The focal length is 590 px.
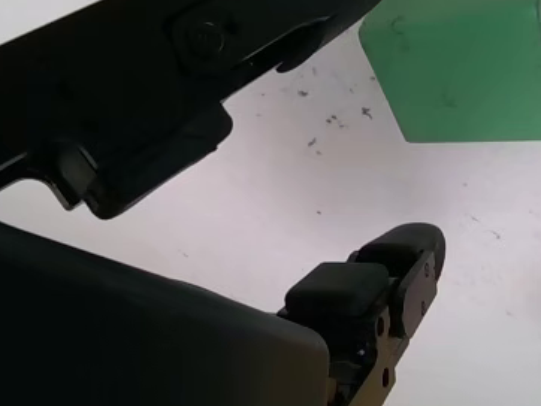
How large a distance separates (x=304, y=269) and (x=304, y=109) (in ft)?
0.544

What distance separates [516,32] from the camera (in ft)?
0.466

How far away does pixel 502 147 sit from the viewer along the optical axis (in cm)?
24.0

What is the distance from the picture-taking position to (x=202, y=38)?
0.294 ft

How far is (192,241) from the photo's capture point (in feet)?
1.468

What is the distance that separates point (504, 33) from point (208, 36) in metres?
0.088

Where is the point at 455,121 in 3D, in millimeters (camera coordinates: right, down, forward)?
(55, -24, 175)

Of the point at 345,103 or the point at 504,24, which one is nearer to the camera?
the point at 504,24

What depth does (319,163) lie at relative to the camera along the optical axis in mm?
304

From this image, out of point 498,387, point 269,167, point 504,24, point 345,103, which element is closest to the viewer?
point 504,24

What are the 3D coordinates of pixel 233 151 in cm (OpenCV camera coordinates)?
(-2.0, -2.9, 32.6)

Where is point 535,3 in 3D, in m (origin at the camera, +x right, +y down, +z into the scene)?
(0.063, -0.047, 0.136)

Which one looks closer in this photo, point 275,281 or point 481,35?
point 481,35

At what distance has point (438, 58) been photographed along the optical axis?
0.159 meters

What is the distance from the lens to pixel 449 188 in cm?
27.7

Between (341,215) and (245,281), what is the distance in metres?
0.157

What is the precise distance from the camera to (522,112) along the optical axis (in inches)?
6.35

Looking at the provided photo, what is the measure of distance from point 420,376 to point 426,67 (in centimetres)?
38.0

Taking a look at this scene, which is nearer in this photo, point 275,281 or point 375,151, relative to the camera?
point 375,151

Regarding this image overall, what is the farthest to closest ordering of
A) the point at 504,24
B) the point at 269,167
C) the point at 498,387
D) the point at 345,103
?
the point at 498,387 → the point at 269,167 → the point at 345,103 → the point at 504,24

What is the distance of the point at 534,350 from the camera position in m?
0.371
